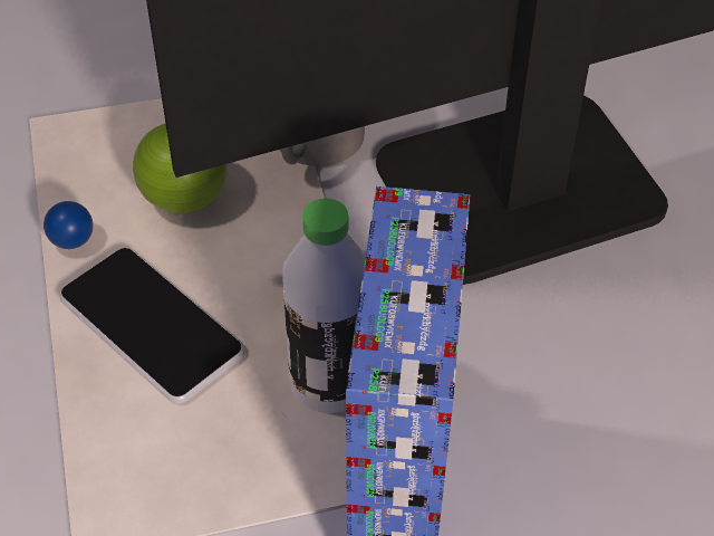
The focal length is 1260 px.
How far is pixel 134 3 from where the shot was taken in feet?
4.140

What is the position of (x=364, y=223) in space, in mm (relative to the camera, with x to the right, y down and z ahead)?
(6, -38, 1076)

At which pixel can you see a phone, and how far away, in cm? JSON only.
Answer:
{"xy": [152, 324], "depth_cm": 99.4}

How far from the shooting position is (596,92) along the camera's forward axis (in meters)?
1.183

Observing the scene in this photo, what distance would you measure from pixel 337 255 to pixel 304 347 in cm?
9.1

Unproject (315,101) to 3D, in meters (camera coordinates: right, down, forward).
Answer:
(-0.031, -0.123, 0.927)

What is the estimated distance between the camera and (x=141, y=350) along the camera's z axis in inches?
38.50

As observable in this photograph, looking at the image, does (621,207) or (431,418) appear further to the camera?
(621,207)

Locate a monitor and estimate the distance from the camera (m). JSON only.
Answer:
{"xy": [425, 60], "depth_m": 0.940}

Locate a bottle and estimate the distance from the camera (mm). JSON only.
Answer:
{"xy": [321, 306], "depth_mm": 851}

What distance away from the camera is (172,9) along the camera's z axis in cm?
81.8

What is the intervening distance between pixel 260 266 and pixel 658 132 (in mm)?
391

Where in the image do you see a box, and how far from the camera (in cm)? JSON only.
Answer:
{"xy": [404, 362], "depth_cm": 69.8}

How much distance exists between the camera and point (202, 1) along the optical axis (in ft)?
2.699

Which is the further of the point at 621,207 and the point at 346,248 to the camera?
the point at 621,207

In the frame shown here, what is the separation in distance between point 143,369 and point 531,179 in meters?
0.354

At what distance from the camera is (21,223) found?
1075 mm

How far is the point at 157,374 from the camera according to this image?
963 mm

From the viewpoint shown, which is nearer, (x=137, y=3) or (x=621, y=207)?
(x=621, y=207)

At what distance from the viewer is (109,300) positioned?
100.8cm

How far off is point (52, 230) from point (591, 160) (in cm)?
46.6
